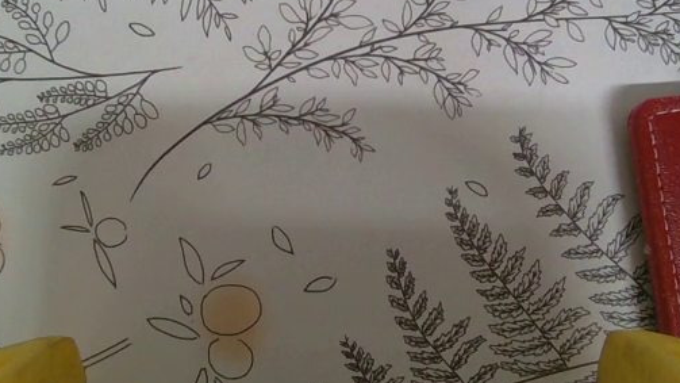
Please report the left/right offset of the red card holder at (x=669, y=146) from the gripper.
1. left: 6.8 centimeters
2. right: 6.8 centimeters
2.
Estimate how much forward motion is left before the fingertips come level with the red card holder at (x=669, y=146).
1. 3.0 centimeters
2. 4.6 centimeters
1.
